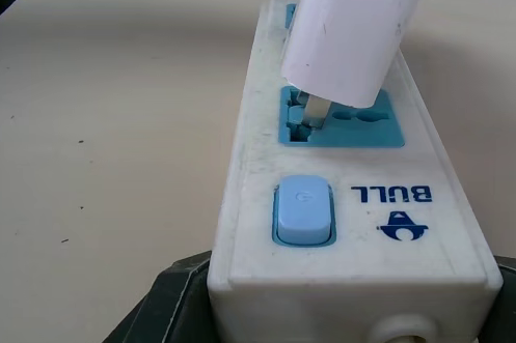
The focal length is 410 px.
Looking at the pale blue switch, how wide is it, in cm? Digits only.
1.0

